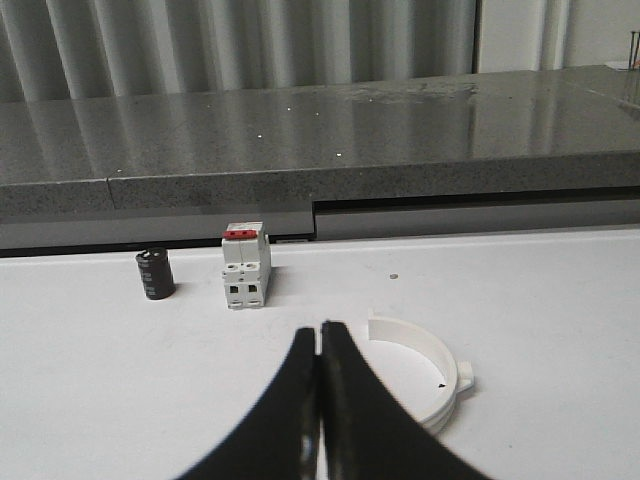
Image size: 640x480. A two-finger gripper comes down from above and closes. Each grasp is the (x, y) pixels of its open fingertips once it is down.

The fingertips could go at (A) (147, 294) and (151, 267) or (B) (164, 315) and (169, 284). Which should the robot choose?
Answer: A

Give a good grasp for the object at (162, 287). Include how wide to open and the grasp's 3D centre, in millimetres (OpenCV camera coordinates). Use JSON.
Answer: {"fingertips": [[134, 282], [179, 275]], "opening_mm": 44, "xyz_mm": [-164, 52, 507]}

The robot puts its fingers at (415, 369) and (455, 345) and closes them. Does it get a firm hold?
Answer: Yes

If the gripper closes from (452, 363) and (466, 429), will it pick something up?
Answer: No

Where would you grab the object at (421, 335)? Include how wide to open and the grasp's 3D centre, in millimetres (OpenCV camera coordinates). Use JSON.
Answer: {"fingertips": [[424, 367], [466, 357]], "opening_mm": 36, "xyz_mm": [101, 104, 385]}

